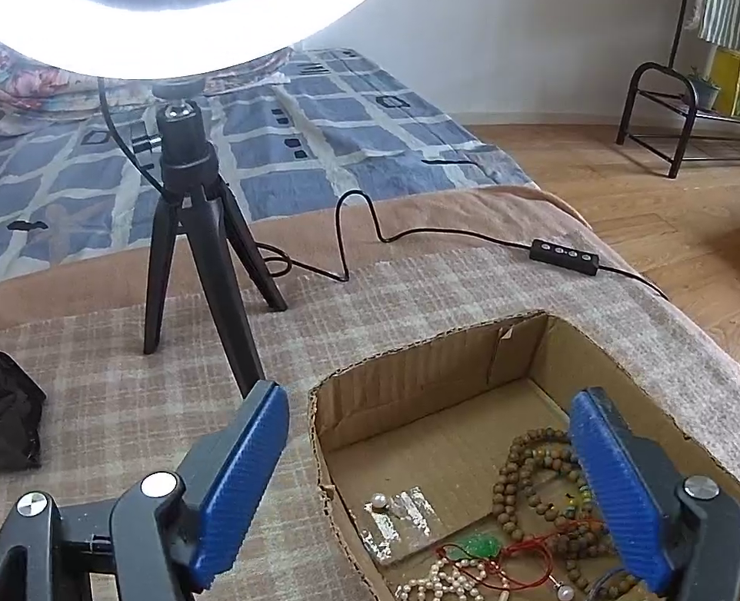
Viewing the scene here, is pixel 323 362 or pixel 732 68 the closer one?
pixel 323 362

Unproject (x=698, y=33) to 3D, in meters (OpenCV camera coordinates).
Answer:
(1.211, -0.998, 1.249)

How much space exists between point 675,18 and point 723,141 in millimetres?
731

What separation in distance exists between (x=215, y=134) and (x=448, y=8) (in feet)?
3.672

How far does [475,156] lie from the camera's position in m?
0.676

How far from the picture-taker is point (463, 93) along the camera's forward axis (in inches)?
64.75

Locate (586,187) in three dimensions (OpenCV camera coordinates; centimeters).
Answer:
(67.6, -35.3, 134.7)

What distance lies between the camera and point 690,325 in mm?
374

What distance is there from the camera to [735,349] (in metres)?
0.791

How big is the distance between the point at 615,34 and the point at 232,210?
202.8 cm

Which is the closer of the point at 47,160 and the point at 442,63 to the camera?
the point at 47,160

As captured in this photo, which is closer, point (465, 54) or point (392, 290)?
point (392, 290)

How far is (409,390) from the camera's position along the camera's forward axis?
0.280 metres

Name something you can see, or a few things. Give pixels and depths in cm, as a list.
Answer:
- black tripod (193,214): 24.0 cm
- cardboard box (424,367): 27.5 cm
- pearl earring (379,503): 24.8 cm

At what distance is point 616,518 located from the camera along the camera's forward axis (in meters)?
0.077

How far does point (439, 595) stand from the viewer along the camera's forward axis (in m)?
0.204

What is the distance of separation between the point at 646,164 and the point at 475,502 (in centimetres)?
175.7

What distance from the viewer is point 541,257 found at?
441 millimetres
